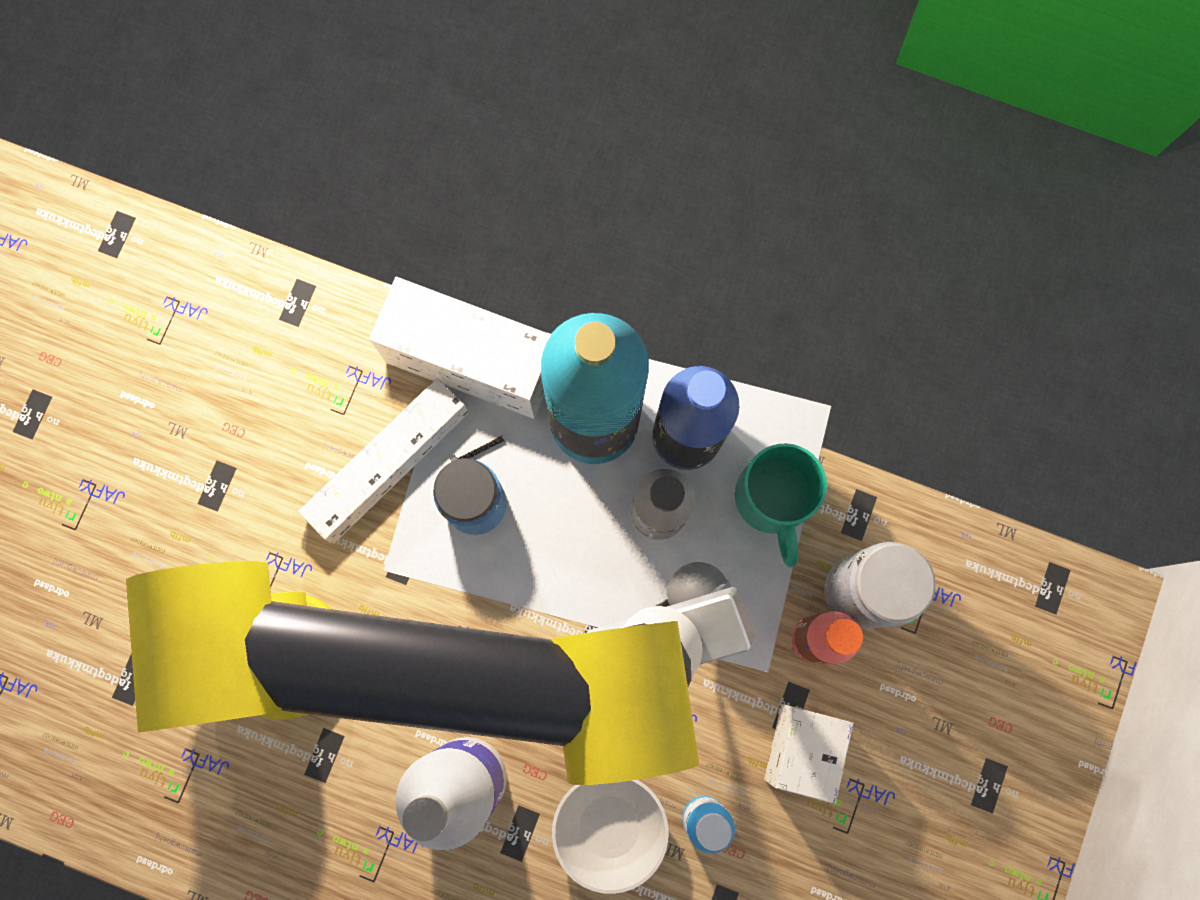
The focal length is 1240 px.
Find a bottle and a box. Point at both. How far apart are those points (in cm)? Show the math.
Bottle: at (694, 417), depth ≈ 104.2 cm
Box: at (384, 462), depth ≈ 117.6 cm
Difference across the image ≈ 28.7 cm
Depth difference = 117.6 - 104.2 = 13.4 cm
Total distance = √(difference across the image² + depth difference²) = √(28.7² + 13.4²) = 31.7 cm
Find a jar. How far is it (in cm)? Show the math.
Pixel: (881, 585)
Opposite edges: (875, 545), (883, 626)
Apparent span = √((883 - 875)² + (626 - 545)²) = 81 px
Physical span ≈ 6.9 cm
Depth = focal length · physical span / apparent span = 1240 · 6.9 / 81 = 105.6 cm
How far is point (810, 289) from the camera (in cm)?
217.3
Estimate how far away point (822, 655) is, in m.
1.088
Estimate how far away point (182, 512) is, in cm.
121.2
